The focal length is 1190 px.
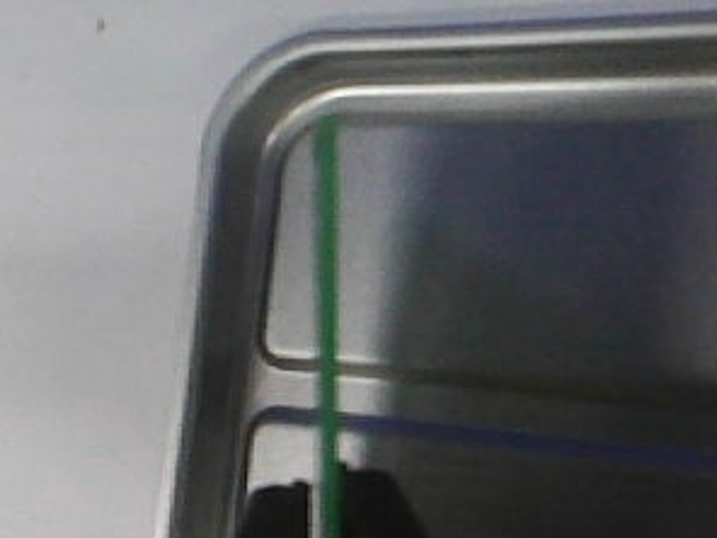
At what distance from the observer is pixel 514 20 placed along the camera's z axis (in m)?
0.16

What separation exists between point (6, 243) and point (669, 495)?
115 mm

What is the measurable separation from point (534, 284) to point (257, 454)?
0.153ft

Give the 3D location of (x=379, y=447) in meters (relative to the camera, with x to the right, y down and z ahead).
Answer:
(0.003, 0.024, 0.165)

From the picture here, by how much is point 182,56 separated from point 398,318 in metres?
0.06

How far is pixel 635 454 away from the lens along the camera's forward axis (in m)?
0.15

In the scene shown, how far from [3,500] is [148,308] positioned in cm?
4.0

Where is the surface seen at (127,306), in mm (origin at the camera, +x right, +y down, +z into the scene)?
(-37, 6, 189)

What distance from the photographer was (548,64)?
16.2 cm

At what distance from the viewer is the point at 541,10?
0.552ft

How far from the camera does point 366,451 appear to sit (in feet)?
0.54

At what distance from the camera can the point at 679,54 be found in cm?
15.5

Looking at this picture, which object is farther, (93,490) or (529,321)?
(93,490)

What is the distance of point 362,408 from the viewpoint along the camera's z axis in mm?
167

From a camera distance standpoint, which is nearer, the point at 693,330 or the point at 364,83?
the point at 693,330

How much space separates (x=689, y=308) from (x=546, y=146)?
2.9 centimetres

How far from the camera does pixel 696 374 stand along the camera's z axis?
0.15 m

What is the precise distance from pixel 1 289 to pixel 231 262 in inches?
1.88

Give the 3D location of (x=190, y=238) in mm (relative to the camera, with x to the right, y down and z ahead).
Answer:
(-26, -5, 184)

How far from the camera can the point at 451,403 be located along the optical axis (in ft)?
0.53
